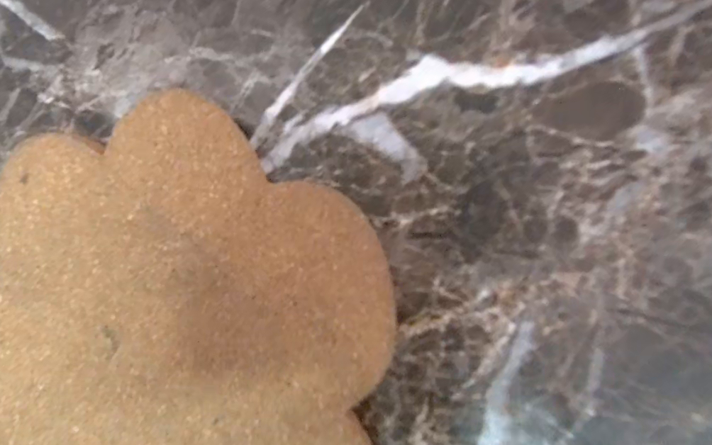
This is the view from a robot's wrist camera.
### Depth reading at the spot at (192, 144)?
About 110 mm from the camera.

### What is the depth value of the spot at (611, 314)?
I'd say 119 mm.

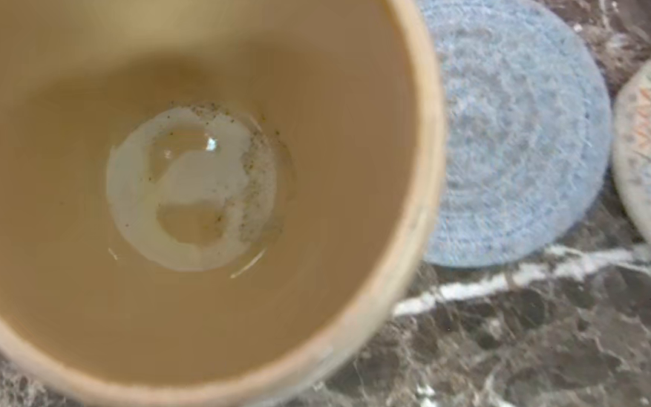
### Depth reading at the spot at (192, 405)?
About 71 mm from the camera.

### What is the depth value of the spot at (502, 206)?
I'd say 217 mm.

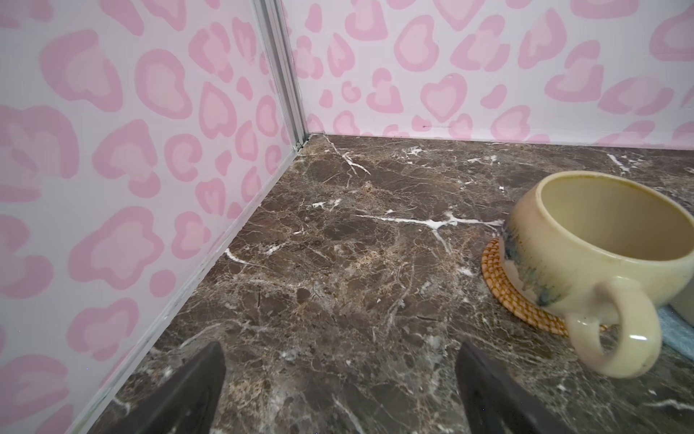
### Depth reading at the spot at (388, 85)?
About 439 mm from the camera.

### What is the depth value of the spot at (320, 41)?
I'd say 432 mm.

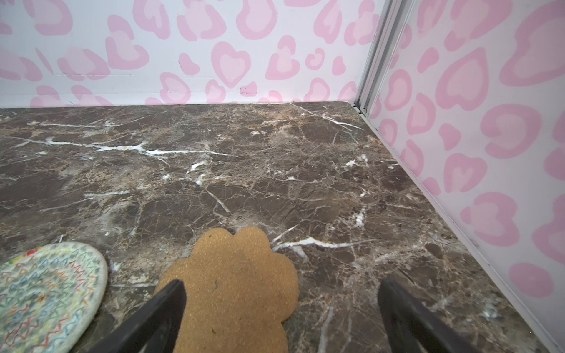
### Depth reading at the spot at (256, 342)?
About 145 mm from the camera.

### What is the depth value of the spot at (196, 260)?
I'd say 179 mm.

